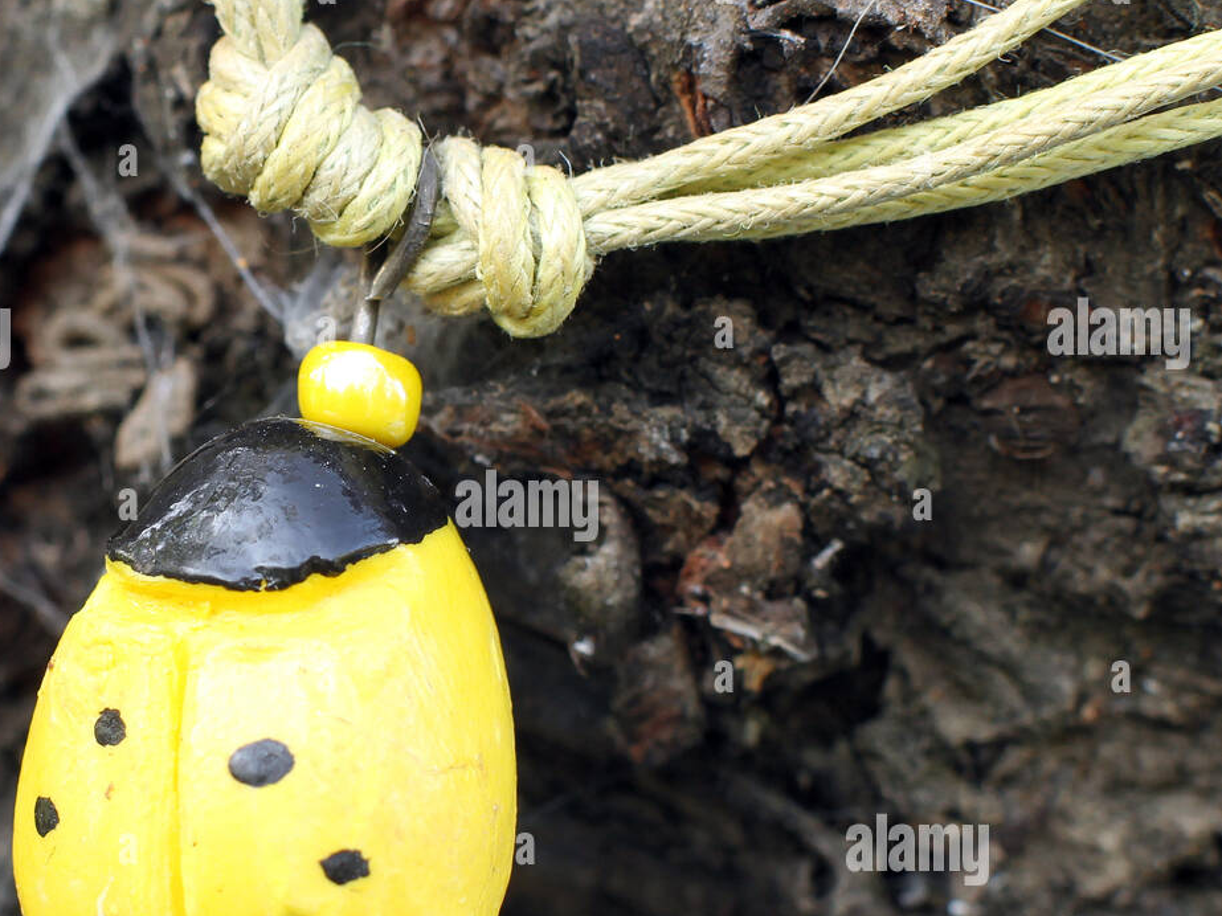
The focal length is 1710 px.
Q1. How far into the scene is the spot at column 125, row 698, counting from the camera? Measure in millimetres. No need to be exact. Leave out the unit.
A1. 52

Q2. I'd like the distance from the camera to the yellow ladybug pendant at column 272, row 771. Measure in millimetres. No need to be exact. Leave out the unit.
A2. 50

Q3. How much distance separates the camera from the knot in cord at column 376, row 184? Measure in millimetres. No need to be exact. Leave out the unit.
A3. 54

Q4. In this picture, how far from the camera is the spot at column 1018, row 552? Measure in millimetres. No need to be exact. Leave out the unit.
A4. 62

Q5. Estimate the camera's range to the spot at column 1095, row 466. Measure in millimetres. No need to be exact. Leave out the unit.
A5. 60

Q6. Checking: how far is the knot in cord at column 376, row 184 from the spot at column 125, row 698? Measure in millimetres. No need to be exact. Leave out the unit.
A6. 18

